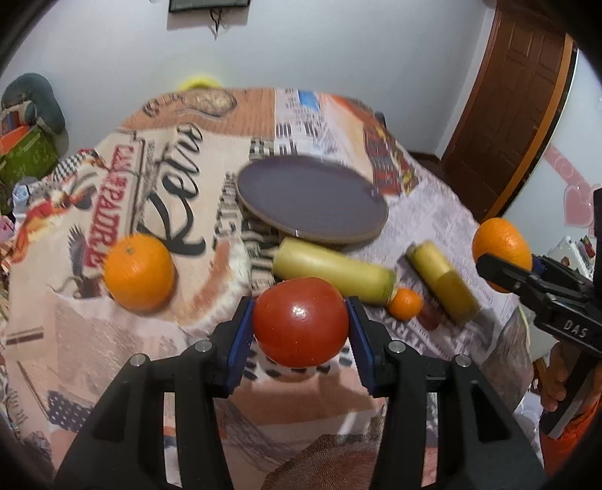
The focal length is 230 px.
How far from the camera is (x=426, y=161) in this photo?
191.2cm

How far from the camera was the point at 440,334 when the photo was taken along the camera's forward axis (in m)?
0.193

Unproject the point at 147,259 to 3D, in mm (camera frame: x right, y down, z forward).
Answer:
(-121, 13, 152)

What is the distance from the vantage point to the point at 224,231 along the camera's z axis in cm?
23.2

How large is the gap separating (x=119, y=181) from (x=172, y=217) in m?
0.121

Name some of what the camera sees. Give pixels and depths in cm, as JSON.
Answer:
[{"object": "long yellow-green stalk", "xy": [331, 271], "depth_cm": 19.3}, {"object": "dark plate", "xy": [312, 200], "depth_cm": 28.7}, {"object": "bench", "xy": [444, 211], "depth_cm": 33.1}, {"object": "tomato", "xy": [301, 320], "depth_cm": 9.5}, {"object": "small mandarin", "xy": [405, 303], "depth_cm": 18.6}]

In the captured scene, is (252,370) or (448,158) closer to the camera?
(252,370)

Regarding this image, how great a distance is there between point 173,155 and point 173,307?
22.9 cm

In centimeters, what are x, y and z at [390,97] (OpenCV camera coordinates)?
(64.7, -104.8, 134.2)

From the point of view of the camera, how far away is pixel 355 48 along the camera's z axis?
1000mm

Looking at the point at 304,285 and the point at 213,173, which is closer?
the point at 304,285

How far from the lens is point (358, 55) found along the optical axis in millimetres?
1043

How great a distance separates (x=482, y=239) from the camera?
0.135 meters

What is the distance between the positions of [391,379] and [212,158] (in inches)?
13.86

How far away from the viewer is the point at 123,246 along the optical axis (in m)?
0.150

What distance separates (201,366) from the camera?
63mm

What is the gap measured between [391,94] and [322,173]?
151.5 cm

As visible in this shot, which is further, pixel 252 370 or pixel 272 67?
pixel 272 67
